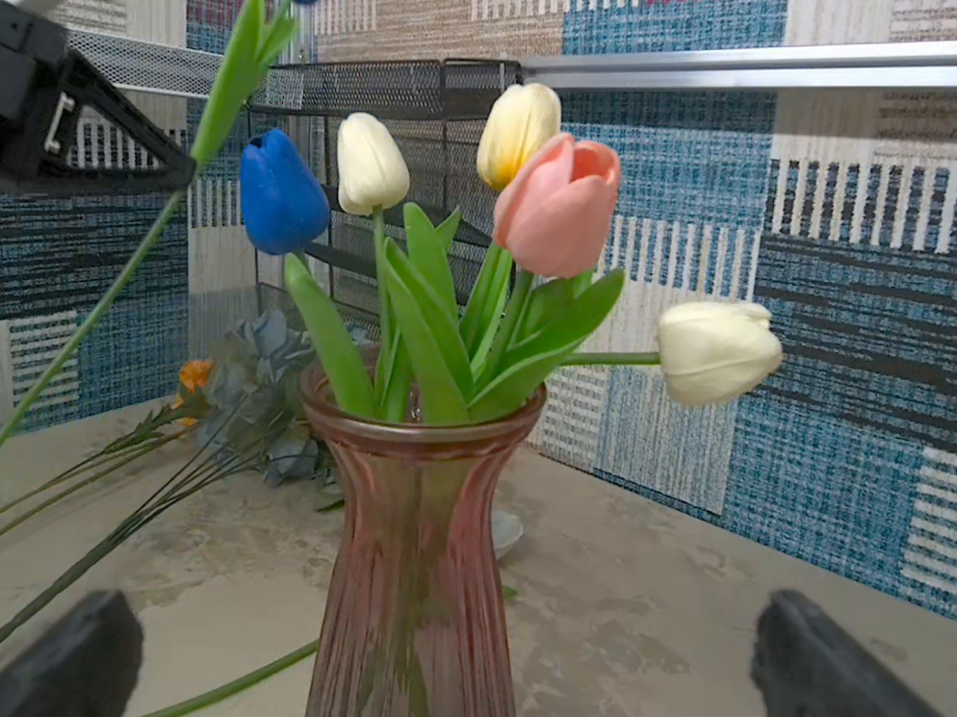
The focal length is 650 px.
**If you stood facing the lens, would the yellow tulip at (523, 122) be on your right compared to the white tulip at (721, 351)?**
yes

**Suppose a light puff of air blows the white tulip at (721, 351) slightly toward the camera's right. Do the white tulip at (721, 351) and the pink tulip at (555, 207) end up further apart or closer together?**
further apart

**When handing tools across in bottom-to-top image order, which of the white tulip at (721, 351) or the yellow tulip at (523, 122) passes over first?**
the white tulip

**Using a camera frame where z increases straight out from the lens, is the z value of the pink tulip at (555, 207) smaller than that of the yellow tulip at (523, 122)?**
yes

